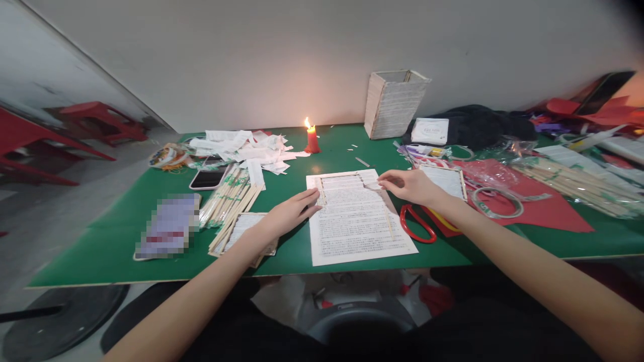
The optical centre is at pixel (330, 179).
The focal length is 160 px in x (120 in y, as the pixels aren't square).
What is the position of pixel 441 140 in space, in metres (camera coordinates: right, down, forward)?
(0.326, -0.154, 0.468)

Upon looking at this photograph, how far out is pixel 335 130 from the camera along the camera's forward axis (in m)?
0.591

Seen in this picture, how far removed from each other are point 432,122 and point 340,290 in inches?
41.85

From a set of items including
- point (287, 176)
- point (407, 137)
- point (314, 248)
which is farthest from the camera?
point (407, 137)

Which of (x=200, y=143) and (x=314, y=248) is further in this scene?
(x=200, y=143)

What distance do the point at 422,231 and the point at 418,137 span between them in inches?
14.48

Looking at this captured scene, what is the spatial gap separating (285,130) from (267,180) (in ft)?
0.990

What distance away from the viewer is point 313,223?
32.8 cm

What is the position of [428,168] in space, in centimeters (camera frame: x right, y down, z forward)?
(25.5, -3.9, 41.7)

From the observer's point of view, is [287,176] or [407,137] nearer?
[287,176]

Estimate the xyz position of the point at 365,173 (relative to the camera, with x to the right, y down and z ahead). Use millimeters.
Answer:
(92, -21, 423)

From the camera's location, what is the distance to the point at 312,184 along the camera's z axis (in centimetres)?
40.0

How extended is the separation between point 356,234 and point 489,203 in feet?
1.060

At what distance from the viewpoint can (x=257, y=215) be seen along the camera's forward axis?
342 mm

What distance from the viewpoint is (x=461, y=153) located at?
48.9 cm

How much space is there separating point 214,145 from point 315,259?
0.466 m

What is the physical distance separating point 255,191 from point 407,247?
1.204 ft

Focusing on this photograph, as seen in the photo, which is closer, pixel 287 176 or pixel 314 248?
pixel 314 248

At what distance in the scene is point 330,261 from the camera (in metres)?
0.278

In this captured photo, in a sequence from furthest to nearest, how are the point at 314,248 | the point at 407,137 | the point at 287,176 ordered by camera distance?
1. the point at 407,137
2. the point at 287,176
3. the point at 314,248

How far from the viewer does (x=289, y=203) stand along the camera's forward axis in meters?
0.307

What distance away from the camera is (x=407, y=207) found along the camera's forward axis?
348mm

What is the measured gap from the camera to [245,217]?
0.340 meters
